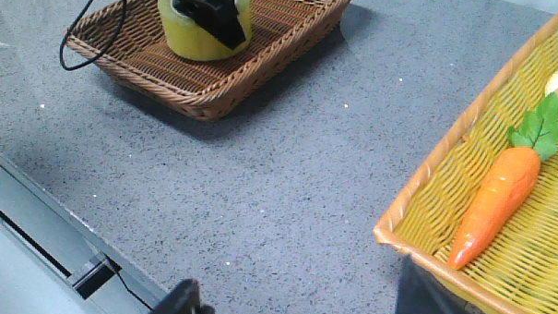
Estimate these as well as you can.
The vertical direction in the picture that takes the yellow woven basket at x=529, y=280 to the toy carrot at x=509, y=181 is up.
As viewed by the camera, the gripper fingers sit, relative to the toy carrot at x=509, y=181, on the left.
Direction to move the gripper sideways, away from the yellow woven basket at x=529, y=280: left.
